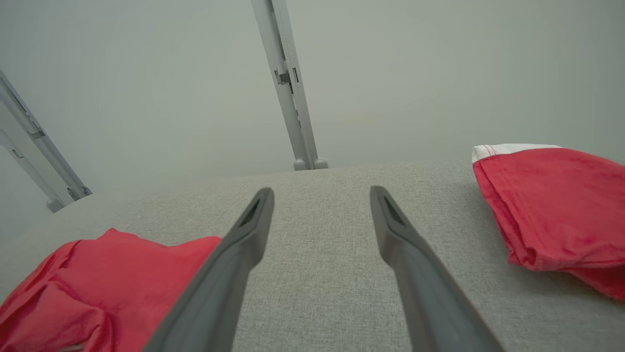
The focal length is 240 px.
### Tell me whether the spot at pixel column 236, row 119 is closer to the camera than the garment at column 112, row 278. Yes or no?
no

